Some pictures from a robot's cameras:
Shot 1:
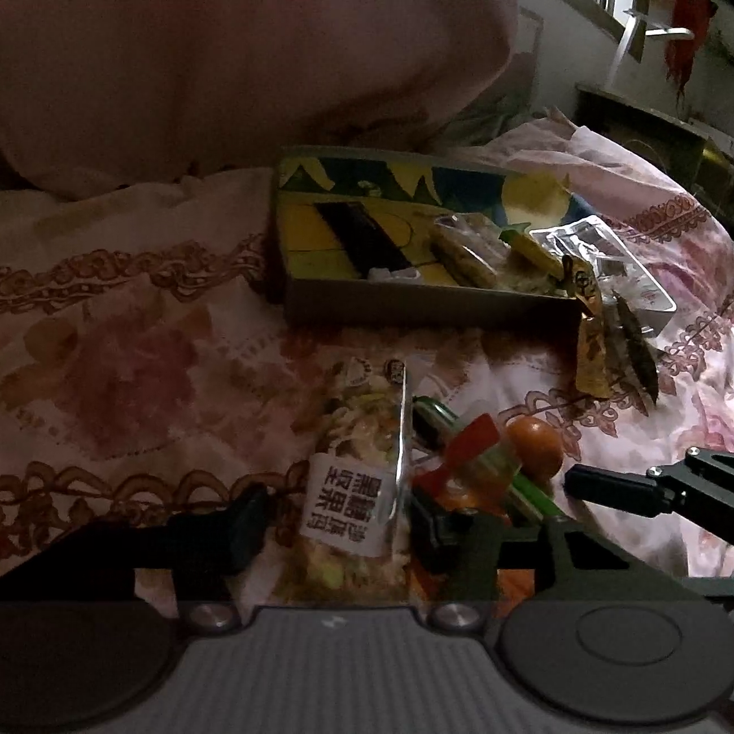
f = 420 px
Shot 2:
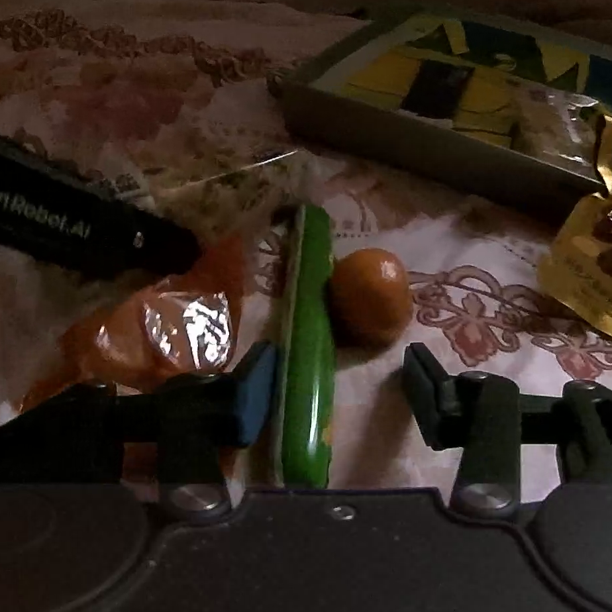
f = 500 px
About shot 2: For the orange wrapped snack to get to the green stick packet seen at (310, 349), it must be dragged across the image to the right.
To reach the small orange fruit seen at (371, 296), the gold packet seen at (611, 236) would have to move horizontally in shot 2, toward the left.
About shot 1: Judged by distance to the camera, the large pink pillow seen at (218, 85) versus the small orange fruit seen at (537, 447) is farther.
